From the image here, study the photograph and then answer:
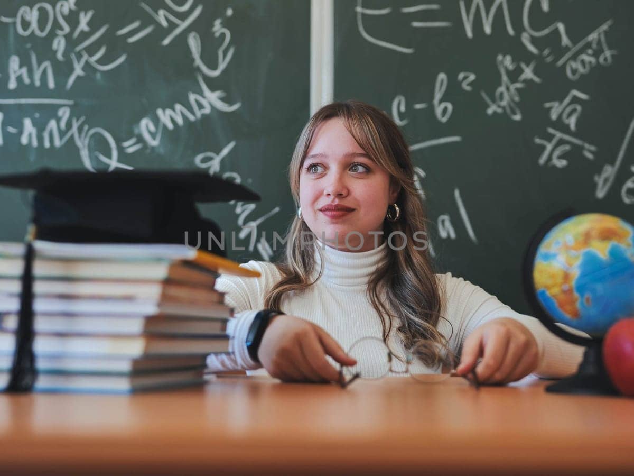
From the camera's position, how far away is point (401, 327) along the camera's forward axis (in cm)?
185

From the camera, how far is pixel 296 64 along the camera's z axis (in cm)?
231

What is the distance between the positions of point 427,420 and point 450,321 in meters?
1.41

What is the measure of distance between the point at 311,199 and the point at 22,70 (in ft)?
3.68

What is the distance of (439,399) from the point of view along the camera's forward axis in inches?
27.9

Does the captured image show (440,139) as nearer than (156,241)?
No

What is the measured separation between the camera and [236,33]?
2.32 meters

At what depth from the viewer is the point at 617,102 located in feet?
7.64

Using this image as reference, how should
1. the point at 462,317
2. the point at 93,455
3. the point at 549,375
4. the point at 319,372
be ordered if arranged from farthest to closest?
the point at 462,317 → the point at 549,375 → the point at 319,372 → the point at 93,455

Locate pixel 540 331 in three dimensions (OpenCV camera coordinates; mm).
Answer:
(419, 176, 1326)

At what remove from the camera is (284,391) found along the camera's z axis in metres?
0.78

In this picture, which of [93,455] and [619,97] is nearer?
[93,455]

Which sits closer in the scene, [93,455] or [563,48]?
[93,455]

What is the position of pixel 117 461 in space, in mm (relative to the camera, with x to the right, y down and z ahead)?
(-114, 127, 399)

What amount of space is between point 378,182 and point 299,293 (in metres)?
0.37

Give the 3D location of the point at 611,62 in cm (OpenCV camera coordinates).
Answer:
(97, -58, 234)

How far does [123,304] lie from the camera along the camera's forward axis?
0.69 m

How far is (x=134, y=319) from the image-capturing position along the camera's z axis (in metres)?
0.69

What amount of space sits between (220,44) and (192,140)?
0.33 meters

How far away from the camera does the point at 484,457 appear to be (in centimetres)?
41

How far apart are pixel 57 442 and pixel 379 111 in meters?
1.68

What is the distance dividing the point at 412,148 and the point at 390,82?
0.23 metres

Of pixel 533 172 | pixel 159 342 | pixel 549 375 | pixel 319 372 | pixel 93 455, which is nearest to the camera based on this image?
pixel 93 455
